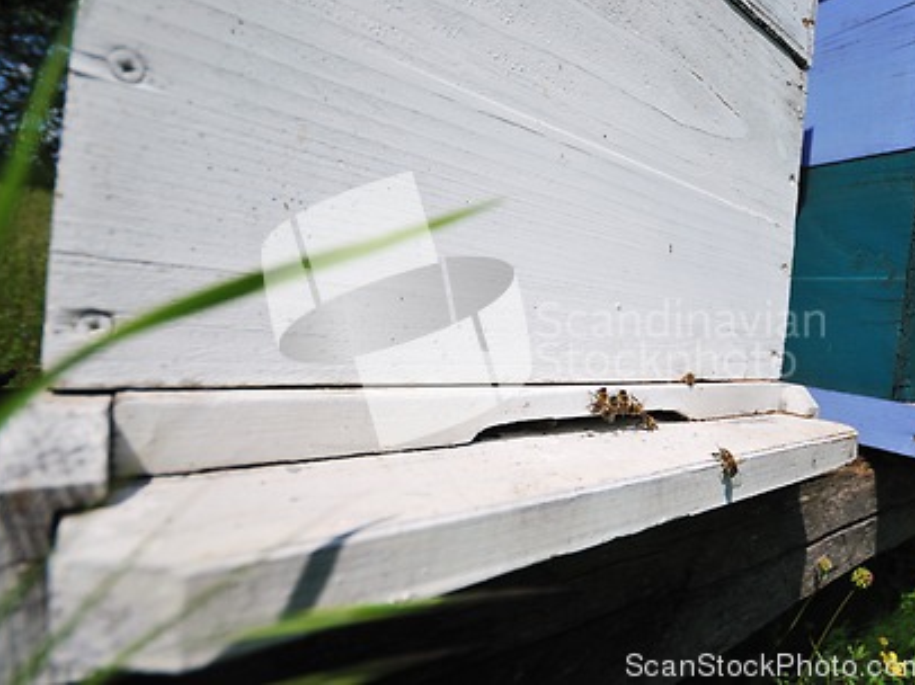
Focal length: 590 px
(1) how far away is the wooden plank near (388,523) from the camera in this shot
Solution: 240 millimetres.
